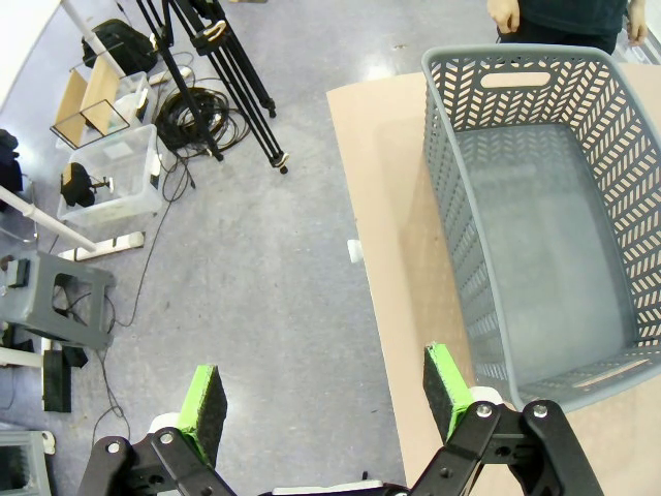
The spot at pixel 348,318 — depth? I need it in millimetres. 1229
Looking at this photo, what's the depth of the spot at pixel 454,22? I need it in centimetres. 161.0
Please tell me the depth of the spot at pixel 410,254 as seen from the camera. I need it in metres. 0.365
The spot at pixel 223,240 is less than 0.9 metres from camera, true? No.
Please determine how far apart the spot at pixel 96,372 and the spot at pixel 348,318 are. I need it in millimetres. 1074
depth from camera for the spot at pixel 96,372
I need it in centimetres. 128.5
